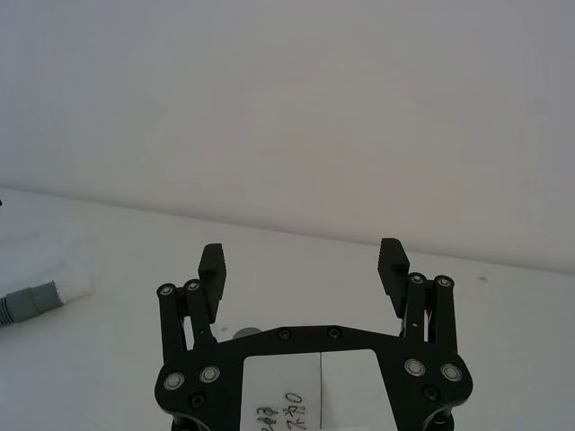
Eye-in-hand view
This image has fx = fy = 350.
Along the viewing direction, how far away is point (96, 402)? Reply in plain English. The range from the camera to point (96, 402) is 11.9 inches.
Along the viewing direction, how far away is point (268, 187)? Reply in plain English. The range from the camera to point (268, 187) is 21.2 inches.
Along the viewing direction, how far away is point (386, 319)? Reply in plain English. The range from the camera to point (386, 319) is 15.7 inches.
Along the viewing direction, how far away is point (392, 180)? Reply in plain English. The range from the camera to point (392, 180) is 19.3 inches.
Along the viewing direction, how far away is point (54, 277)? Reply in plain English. The range from the camera to point (54, 277) is 17.2 inches.
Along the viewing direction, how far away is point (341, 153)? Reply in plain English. The range from the camera to point (341, 153) is 19.1 inches.
